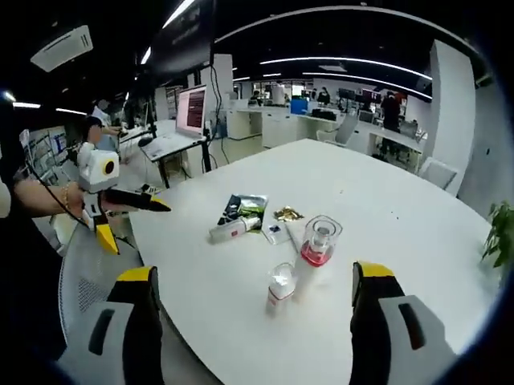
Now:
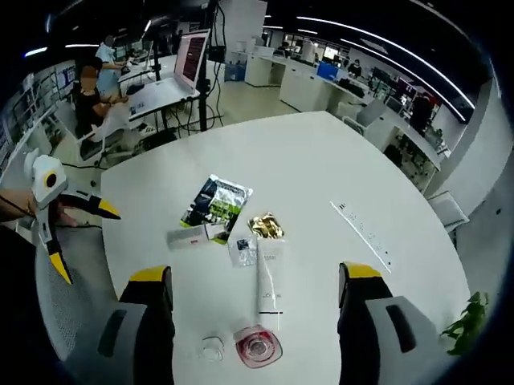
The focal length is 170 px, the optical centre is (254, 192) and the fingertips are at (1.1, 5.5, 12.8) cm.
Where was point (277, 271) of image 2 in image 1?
[309, 239]
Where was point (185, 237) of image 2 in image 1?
[226, 229]
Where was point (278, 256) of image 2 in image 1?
[306, 229]
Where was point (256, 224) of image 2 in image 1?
[280, 215]
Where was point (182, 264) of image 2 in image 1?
[226, 252]
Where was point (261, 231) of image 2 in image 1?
[285, 218]
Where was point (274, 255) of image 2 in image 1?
[302, 230]
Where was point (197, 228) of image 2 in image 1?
[235, 221]
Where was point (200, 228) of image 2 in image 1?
[237, 220]
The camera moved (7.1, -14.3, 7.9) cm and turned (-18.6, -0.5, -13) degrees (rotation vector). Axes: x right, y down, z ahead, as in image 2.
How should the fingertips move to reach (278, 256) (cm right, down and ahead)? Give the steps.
Match in image 1: (306, 229)
Lens distortion: small
With the camera's turn undone = (306, 229) rotated by (18.6, 0.5, 13) degrees = (303, 184)
Shift in y = 184 - 256 = -72 px
Pixels from centre = 184 - 192 = -8 px
Depth = (focal length * move down - pixels from centre * move ahead) / shift = (170 * (-14.3) - (-8) * 7.9) / (-72) = (-2431 - (-63.2)) / (-72) = -2367.8 / (-72) = 32.9 cm
Right of the camera: about 4.8 cm
Down from the camera: about 13.0 cm
From the fingertips = (right, down, depth) - fingertips = (4.8, 13.0, 32.9) - (1.1, 5.5, 12.8) = (3.7, 7.5, 20.1) cm
Between the fingers? no
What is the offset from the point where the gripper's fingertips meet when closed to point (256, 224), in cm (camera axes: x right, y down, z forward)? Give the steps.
Match in image 1: (280, 215)
Lens distortion: small
With the camera's turn undone = (280, 215) rotated by (18.6, 0.5, 13) degrees = (282, 165)
Shift in y = 165 - 224 = -59 px
Pixels from centre = 165 - 192 = -27 px
Depth = (focal length * move down - pixels from centre * move ahead) / shift = (170 * (-14.3) - (-27) * 7.9) / (-59) = (-2431 - (-213.3)) / (-59) = -2217.7 / (-59) = 37.6 cm
Right of the camera = (x - centre x) * depth / focal length = (256 - 254) * 37.6 / 170 = 0.4 cm
Down from the camera = (y - centre y) * depth / focal length = (224 - 192) * 37.6 / 170 = 7.1 cm
From the fingertips = (right, down, depth) - fingertips = (0.4, 7.1, 37.6) - (1.1, 5.5, 12.8) = (-0.7, 1.6, 24.8) cm
Between the fingers? no
